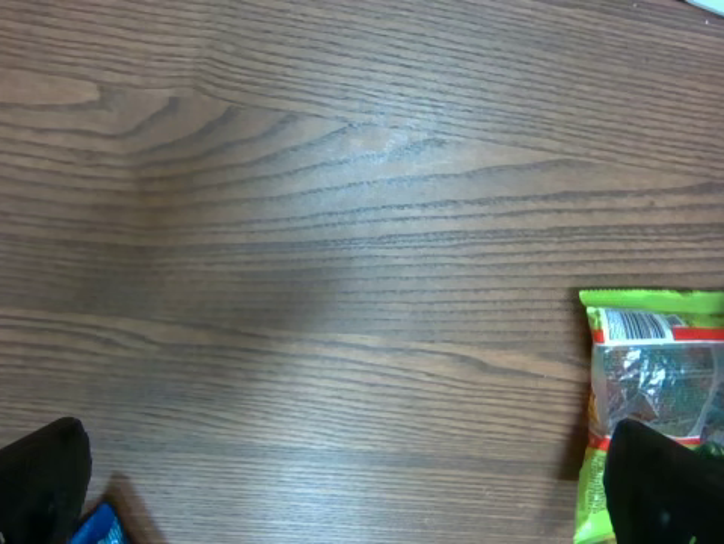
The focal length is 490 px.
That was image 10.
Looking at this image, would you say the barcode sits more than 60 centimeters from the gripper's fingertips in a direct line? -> nope
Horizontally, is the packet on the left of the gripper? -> nope
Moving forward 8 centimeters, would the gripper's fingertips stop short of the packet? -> yep
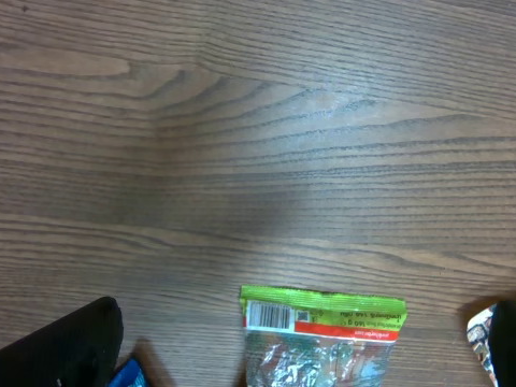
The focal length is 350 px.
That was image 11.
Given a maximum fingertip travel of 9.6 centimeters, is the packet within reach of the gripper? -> nope
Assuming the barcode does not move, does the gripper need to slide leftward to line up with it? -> yep
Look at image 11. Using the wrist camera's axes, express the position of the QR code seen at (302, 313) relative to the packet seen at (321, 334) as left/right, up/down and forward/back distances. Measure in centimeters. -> 1.5 centimeters left, 1.4 centimeters up, 0.8 centimeters forward
